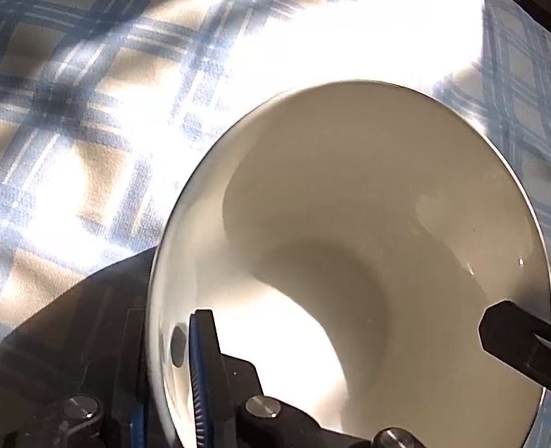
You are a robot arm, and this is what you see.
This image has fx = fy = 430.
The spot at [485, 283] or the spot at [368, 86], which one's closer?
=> spot at [368, 86]
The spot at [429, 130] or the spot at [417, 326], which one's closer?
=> spot at [429, 130]
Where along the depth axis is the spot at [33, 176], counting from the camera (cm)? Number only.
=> 15.0
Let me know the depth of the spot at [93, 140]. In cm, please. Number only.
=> 15.8
